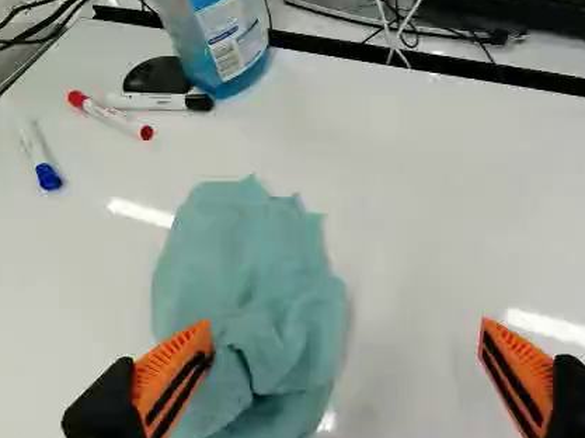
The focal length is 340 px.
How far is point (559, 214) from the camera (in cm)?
31.7
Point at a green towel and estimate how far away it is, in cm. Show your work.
Position in the image: (241, 263)
Edge pixels: (155, 332), (345, 304)
Size in the image = √((345 - 155)² + (332 - 304)²) = 192 px
Physical size ≈ 14.1 cm
Distance from the camera = focal length × physical size / size in the image = 340 × 14.1 / 192 = 25.0 cm
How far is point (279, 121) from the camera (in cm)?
37.6
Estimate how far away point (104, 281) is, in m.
0.285
